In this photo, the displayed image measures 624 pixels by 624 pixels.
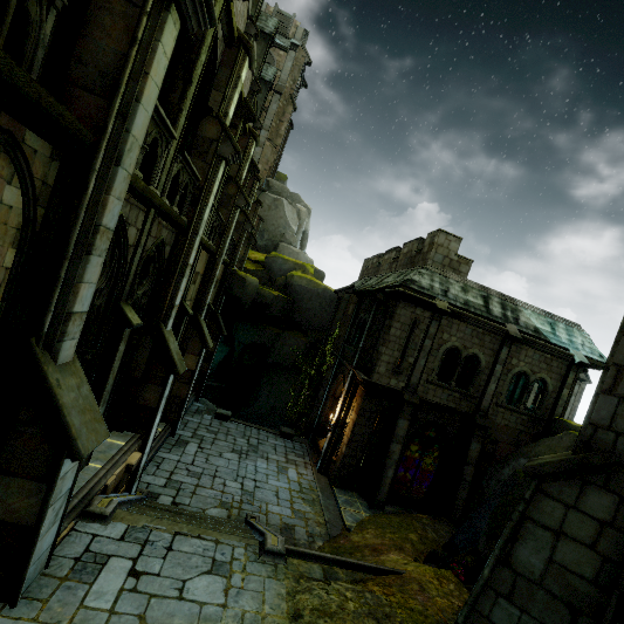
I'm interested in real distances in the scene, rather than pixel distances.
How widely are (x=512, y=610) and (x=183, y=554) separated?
614 cm

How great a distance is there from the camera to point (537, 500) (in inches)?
170

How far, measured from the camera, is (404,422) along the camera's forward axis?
16.3m

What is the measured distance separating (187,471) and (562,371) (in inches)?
700

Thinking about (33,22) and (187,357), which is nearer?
(33,22)

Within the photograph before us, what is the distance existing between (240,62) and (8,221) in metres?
9.31

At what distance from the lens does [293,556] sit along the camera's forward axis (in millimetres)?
8348

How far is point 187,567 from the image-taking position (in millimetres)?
7147

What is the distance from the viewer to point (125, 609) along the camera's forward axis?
5890 mm

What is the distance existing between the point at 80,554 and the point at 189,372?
427 inches

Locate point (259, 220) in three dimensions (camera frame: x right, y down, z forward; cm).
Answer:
(-467, -818, 3517)

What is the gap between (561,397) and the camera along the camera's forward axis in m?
17.4

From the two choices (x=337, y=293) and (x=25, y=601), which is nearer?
(x=25, y=601)

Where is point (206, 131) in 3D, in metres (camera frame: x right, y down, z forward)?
(-2.99, -5.14, 11.37)

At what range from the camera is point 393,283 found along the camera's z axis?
18.2 meters

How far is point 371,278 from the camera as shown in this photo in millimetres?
26847

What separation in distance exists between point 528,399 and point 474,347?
16710 mm

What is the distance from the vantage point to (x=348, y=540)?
1272 cm

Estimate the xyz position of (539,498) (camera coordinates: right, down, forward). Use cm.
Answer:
(280, 230, 431)

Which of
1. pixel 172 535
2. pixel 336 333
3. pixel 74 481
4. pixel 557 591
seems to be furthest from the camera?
pixel 336 333

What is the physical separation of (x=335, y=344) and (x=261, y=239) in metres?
16.1

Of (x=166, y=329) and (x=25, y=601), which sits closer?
(x=25, y=601)

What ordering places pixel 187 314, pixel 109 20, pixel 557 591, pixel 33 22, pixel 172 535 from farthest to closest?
pixel 187 314, pixel 172 535, pixel 109 20, pixel 33 22, pixel 557 591
